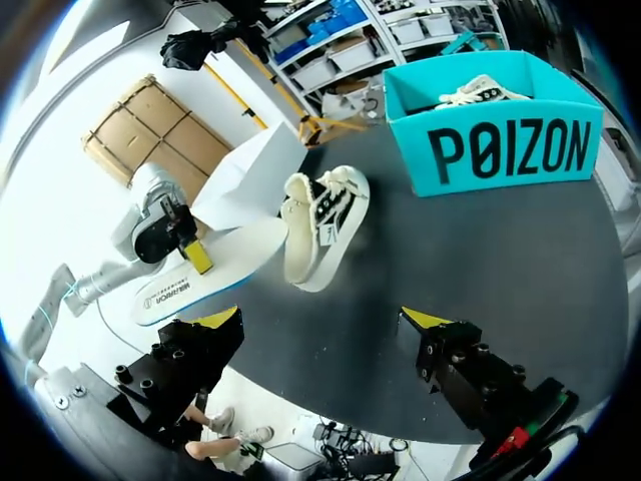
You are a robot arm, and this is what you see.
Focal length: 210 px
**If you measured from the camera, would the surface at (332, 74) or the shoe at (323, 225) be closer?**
shoe at (323, 225)

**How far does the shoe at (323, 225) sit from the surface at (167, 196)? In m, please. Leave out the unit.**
0.244

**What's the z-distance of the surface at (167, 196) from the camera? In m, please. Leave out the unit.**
0.239

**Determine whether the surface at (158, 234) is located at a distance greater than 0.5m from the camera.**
No.

